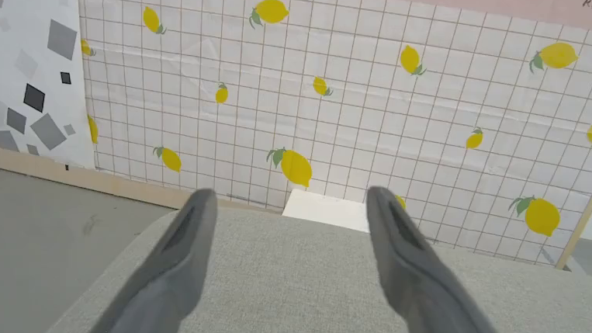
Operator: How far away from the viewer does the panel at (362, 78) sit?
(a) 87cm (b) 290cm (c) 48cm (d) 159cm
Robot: (a)
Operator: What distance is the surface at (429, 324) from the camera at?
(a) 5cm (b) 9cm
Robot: (b)
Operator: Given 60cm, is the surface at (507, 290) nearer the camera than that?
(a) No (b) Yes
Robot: (b)
